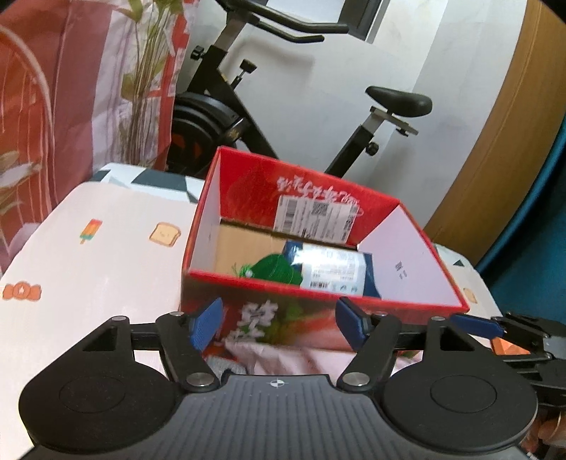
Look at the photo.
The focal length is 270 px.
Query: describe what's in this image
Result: A black two-fingered gripper with blue tips is in front of an open red box holding a blue-and-white pack and a green item, on a pale patterned tablecloth with an exercise bike behind.
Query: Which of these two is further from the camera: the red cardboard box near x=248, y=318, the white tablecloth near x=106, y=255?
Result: The white tablecloth is further away.
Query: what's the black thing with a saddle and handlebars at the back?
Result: an exercise bike
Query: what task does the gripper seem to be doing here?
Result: packing or unpacking a box
